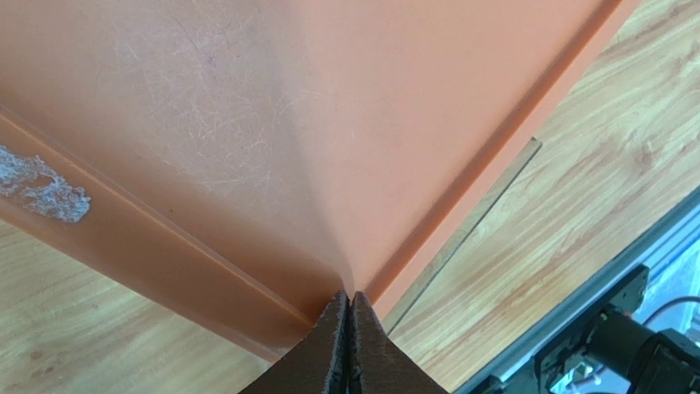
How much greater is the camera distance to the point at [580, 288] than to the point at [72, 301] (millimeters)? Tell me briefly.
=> It's 337 mm deeper.
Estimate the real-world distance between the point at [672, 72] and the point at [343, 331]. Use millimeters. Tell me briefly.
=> I'd say 523 mm.
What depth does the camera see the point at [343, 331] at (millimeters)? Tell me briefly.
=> About 117 mm.
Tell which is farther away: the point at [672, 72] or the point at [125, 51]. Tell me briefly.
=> My answer is the point at [672, 72].
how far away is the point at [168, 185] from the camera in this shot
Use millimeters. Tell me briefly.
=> Around 113 mm.
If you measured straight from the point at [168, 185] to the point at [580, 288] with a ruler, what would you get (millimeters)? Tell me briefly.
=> Approximately 567 mm.
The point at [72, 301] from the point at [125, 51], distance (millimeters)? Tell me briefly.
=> Roughly 189 mm.
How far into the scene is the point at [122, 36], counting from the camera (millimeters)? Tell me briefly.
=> Roughly 105 mm.
